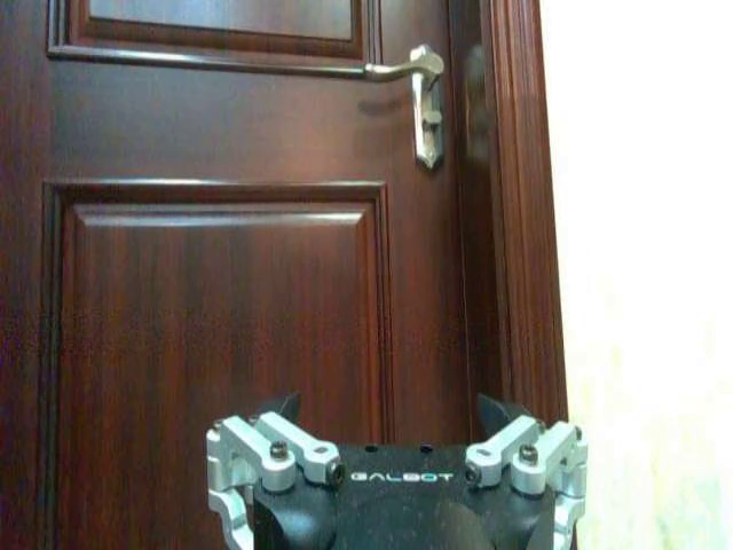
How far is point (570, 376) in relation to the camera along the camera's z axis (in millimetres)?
469

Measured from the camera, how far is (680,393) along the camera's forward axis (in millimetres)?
496

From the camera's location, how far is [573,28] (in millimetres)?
513

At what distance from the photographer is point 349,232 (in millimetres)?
529

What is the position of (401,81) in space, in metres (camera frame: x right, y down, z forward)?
(0.040, -0.222, 0.560)

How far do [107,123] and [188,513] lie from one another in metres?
0.389

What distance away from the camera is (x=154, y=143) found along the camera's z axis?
0.486 m

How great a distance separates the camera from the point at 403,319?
0.532m

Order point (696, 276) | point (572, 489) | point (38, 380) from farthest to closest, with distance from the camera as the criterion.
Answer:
point (696, 276), point (38, 380), point (572, 489)

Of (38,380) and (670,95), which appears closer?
(38,380)

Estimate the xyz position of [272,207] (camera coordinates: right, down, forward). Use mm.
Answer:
(-141, -72, 509)

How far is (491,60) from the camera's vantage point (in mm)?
490

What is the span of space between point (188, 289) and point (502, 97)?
44.6 centimetres

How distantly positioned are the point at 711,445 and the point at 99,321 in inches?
31.68

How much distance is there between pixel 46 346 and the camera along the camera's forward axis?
1.454 feet

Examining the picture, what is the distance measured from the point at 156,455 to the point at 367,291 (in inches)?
12.18
